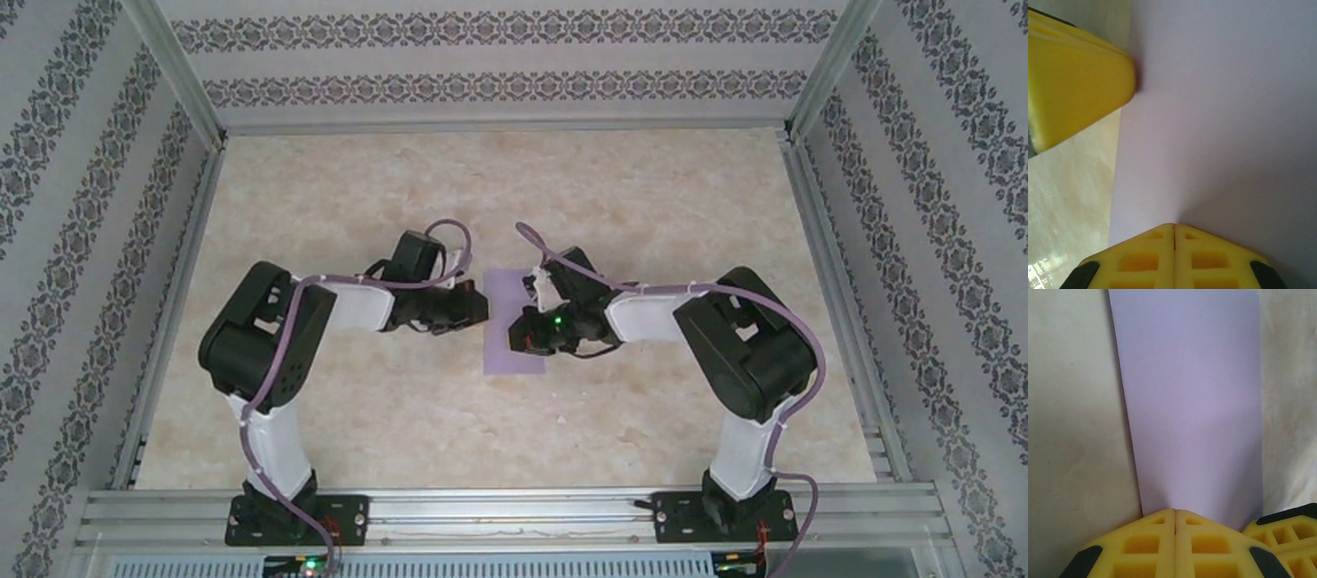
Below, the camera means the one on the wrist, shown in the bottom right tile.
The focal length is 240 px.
Prompt: Does the paper at (1189, 397) lie farther from the camera than the surface at (1127, 327)? Answer yes or no.
Response: yes

Prompt: Does the surface at (1313, 526) lie farther from the camera than the surface at (1116, 442)? Answer yes or no.
Response: yes

Prompt: Does the surface at (1223, 494) lie farther from the camera than the surface at (1095, 358)? Answer yes or no.
Response: yes

Prompt: Does the surface at (1179, 397) lie farther from the camera than the surface at (1088, 358)? Answer yes or no.
Response: yes

Prompt: Compute the norm of the vector from the paper at (1189, 397) to the surface at (1313, 526).
Response: 9.8 cm

Prompt: Estimate the real-world distance between the surface at (1095, 358) and the surface at (1223, 494).
Response: 9.4 cm

